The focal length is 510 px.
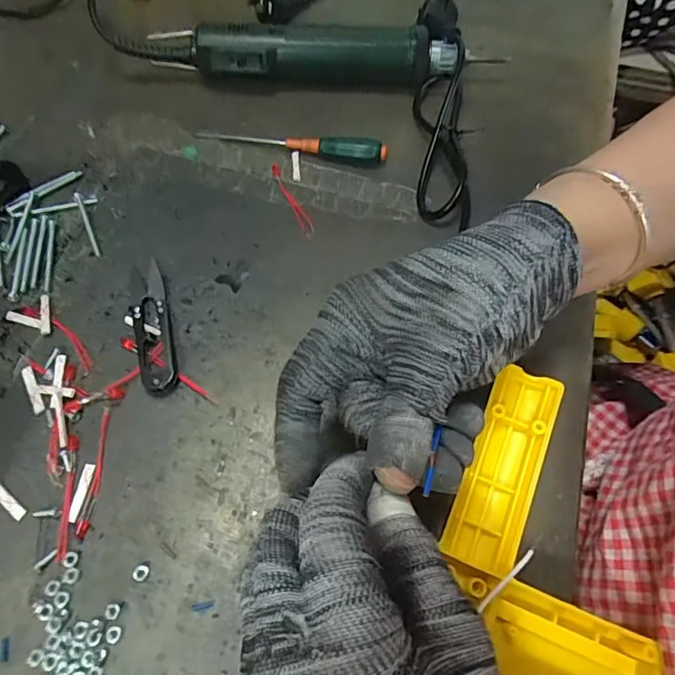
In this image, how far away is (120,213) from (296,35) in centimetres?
20.2

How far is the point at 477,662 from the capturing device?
0.509 feet

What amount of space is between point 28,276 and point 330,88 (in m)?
0.28

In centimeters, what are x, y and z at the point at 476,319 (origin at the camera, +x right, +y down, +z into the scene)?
(5.4, -0.7, 20.1)

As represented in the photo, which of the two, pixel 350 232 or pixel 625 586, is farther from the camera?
pixel 350 232

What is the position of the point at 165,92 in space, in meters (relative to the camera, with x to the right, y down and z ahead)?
(-0.141, -0.202, 0.422)

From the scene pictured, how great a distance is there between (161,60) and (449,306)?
1.166ft

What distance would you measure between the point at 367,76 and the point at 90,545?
391 mm

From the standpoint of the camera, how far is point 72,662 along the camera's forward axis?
0.23 meters

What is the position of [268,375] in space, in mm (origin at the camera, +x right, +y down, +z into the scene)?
(-41, 23, 305)

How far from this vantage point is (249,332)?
31.9cm

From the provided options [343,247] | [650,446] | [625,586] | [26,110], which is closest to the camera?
[625,586]

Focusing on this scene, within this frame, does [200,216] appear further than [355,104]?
No

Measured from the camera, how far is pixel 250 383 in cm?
30.2

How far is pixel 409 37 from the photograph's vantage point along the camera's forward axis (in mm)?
408

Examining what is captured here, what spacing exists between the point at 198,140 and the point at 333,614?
1.176ft

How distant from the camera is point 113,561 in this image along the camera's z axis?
25.6cm

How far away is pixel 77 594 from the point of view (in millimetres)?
249

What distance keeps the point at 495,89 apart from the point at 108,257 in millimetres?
346

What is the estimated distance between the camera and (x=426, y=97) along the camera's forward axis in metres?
0.44

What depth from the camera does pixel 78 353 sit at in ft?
1.01

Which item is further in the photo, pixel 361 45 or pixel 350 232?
pixel 361 45

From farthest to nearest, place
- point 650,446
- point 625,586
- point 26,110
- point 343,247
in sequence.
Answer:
point 26,110 → point 343,247 → point 650,446 → point 625,586
